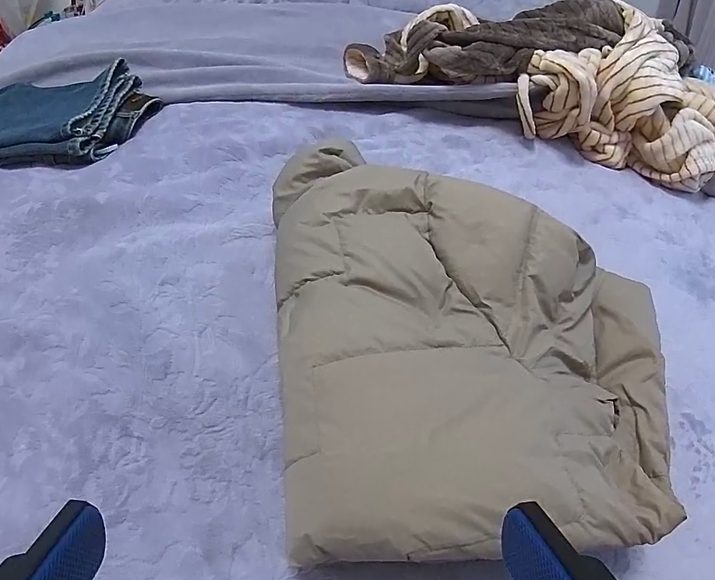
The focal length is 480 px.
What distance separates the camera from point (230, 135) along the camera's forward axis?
612 mm

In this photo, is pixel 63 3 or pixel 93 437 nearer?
pixel 93 437

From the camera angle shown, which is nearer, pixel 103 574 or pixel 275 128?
pixel 103 574

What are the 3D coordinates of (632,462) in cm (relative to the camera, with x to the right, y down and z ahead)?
(18.5, 10.4, 26.5)

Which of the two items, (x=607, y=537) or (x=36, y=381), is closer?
(x=607, y=537)

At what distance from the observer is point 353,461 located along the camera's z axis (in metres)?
0.260

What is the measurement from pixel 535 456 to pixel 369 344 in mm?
124

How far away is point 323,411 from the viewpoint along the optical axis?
0.286 meters

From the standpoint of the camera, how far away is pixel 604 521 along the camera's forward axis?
0.230m

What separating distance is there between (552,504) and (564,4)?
2.495 ft

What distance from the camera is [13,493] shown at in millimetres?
279

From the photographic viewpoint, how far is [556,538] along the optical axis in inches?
3.42

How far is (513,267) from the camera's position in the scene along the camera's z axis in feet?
1.080

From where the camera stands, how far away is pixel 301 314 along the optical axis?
33.5cm

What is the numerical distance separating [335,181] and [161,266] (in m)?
0.189

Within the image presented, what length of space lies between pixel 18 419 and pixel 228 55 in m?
0.665

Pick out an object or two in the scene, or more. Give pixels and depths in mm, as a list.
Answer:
- tan puffer jacket (454,365): 293 mm
- purple bed cover (26,342): 367 mm

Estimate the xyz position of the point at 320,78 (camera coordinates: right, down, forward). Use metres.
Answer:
(-0.050, -0.340, 0.713)
